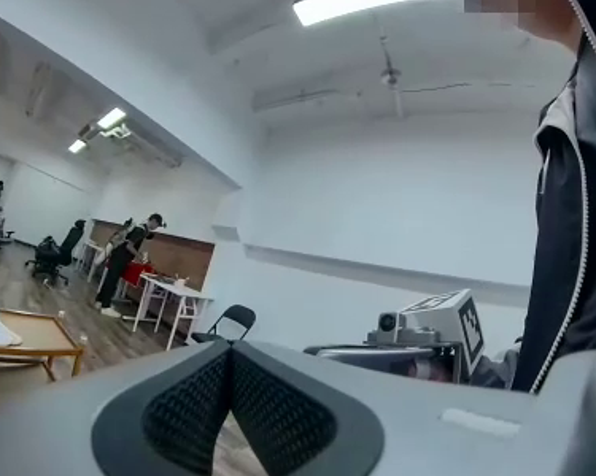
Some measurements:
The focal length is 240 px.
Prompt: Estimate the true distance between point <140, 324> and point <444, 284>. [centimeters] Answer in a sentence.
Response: The straight-line distance between point <140, 324> and point <444, 284> is 355.6 cm.

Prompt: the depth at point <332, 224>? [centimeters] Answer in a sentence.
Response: In camera coordinates, point <332, 224> has a depth of 243.2 cm.

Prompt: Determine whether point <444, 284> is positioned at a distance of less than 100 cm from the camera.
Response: no

